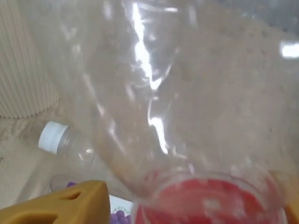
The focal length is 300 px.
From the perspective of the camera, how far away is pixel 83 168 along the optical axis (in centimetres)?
35.3

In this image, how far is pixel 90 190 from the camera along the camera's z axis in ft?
0.285

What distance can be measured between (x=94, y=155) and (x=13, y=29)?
17.7 cm

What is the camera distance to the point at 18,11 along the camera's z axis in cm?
21.4

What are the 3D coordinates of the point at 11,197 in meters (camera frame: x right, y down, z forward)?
(-0.138, 0.085, 0.328)

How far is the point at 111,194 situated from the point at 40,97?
0.133 m

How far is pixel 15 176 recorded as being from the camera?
13.27 inches

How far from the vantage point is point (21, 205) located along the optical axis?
8.1 centimetres

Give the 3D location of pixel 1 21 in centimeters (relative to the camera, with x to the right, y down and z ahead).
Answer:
(-10.2, -6.3, 21.3)

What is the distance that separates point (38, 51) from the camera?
10.62 inches

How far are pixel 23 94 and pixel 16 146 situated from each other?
6.8cm

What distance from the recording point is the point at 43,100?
35.4 centimetres

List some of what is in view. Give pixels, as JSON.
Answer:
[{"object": "red cap", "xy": [210, 218]}]

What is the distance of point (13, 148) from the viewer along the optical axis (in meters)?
0.349
